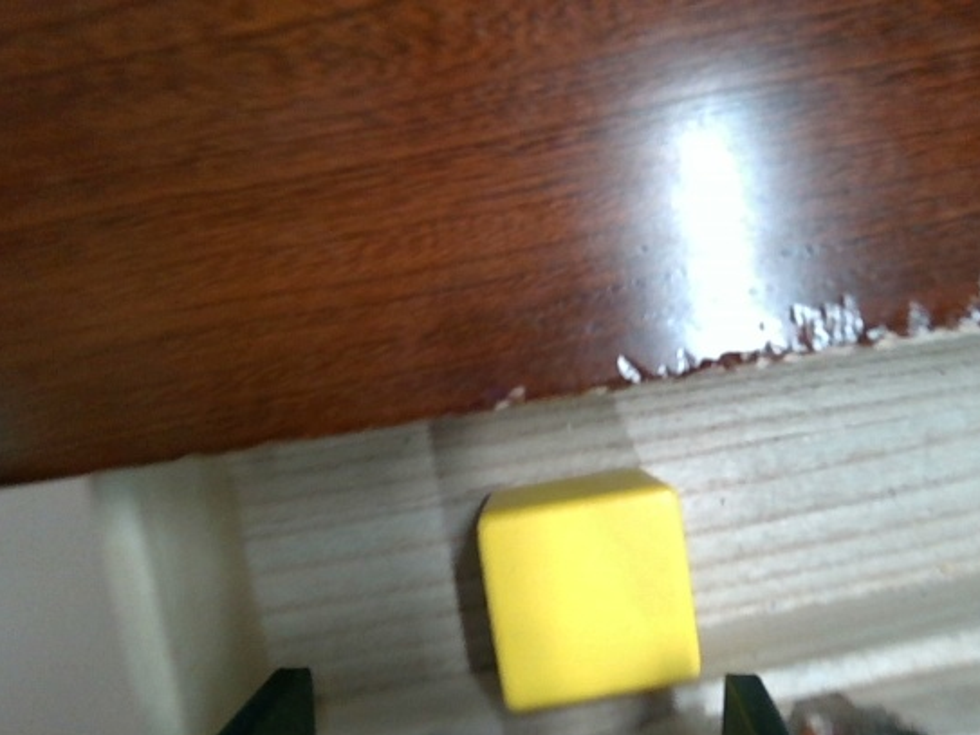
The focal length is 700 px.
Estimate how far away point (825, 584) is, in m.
0.220
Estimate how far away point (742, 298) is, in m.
0.128
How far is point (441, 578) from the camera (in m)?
0.212
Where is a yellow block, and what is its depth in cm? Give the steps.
Location: (585, 555)
Edges: (487, 604), (688, 571)
Size in pixels = √((688 − 487)² + (604 − 571)²) = 204 px
Actual size ≈ 4.9 cm
Depth = focal length × actual size ÷ size in pixels = 700 × 4.9 ÷ 204 = 16.8 cm
